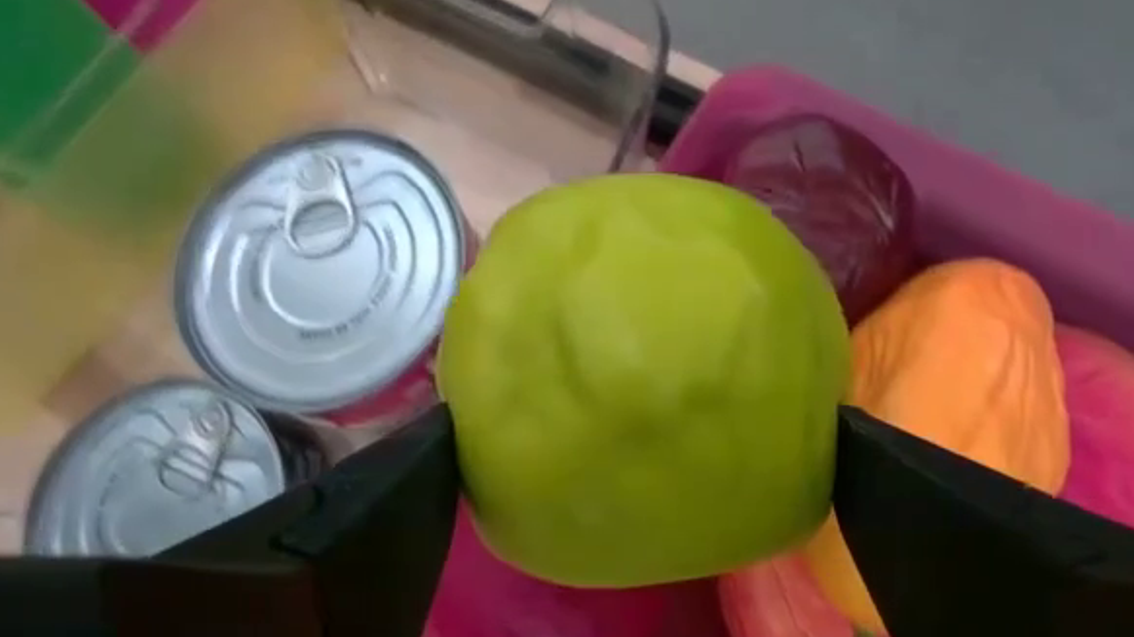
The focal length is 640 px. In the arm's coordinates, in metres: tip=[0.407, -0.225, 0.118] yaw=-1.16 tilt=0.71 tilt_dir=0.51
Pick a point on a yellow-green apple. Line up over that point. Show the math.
Yellow-green apple: at (642, 376)
Where the gripper would land: (645, 429)
Error right in the picture ≈ 0.000 m
Error up in the picture ≈ 0.002 m
Picture right, in the arm's axes = (cos(yaw), sin(yaw)) = (cos(-1.16), sin(-1.16)) = (0.399, -0.917)
Picture up, in the arm's axes = (-sin(yaw), cos(yaw)) = (0.917, 0.399)
Move = error right × picture right + error up × picture up = 0.000 × (0.399, -0.917) + 0.002 × (0.917, 0.399) = (0.002, 0.001) m
Target = tip + move = (0.407, -0.225) + (0.002, 0.001) = (0.409, -0.224) m
Length of the move = √(0.002² + 0.001²) = 0.002 m
Lined up to begin with (within 0.02 m)? 0.002 < 0.02, so yes
